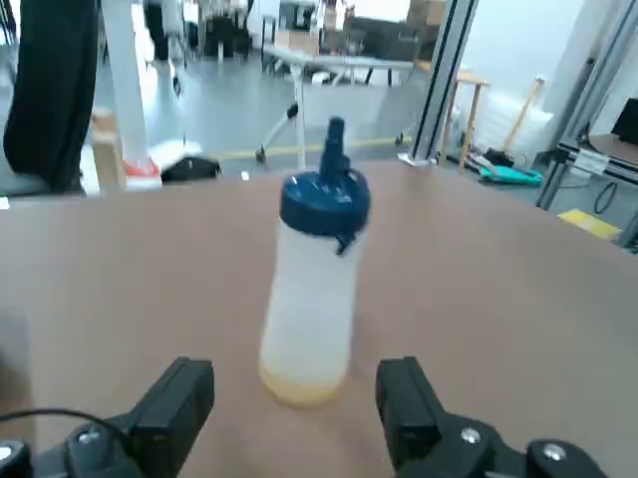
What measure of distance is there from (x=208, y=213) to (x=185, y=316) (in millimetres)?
194

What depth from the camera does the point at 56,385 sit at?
0.884 ft

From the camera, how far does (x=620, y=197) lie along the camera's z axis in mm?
2911

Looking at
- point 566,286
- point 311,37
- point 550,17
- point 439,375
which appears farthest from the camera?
point 550,17

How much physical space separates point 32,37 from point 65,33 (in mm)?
185

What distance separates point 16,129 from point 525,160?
3314mm

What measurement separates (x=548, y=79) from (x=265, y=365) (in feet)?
11.77

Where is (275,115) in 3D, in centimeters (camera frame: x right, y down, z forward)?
(-44.1, -121.8, 365.5)

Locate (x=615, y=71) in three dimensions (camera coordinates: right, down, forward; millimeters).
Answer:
(825, -484, 1075)

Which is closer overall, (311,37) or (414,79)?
(311,37)

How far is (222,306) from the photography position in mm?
359

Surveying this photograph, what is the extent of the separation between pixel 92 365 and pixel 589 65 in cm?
406.4

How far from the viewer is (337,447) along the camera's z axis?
25.6 centimetres

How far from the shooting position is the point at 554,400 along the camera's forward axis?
0.31 meters

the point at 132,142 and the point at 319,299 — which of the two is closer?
the point at 319,299

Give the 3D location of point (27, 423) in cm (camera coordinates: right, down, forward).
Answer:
(-18.8, 11.6, 24.5)

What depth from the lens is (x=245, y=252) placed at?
43.8cm

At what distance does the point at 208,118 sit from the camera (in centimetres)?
333.4

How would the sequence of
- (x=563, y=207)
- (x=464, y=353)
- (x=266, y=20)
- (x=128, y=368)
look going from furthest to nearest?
(x=266, y=20) > (x=563, y=207) > (x=464, y=353) > (x=128, y=368)

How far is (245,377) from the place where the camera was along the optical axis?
295 mm

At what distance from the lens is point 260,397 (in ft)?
0.92

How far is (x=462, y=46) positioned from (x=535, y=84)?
2987 millimetres

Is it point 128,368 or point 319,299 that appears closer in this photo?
point 319,299
